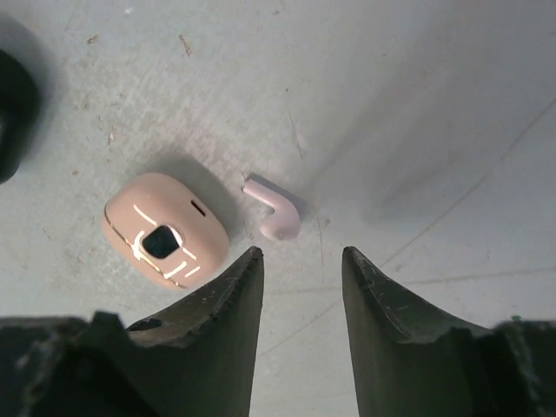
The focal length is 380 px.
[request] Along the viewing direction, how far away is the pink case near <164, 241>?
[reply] Maybe 15.7 centimeters.
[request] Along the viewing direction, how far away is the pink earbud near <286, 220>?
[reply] Maybe 16.7 centimeters.
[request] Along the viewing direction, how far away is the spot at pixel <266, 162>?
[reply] Maybe 15.5 centimeters.
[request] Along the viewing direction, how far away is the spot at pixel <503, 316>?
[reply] Maybe 16.7 centimeters.
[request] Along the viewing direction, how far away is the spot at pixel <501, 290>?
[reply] Maybe 16.1 centimeters.
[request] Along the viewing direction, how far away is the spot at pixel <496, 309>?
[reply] Maybe 16.6 centimeters.
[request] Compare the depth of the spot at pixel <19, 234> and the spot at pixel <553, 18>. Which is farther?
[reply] That would be the spot at pixel <19, 234>.
